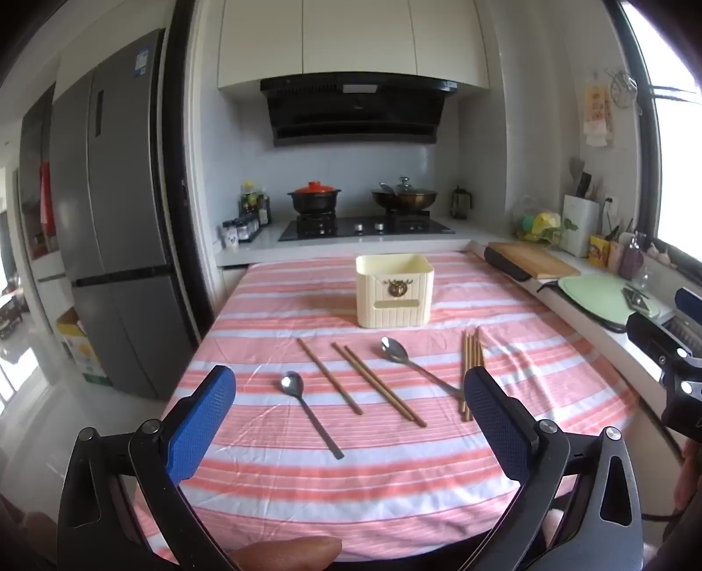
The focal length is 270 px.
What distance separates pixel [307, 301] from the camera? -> 69.1 cm.
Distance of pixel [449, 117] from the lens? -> 128.2 cm.
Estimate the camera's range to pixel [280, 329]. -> 57.9 cm.
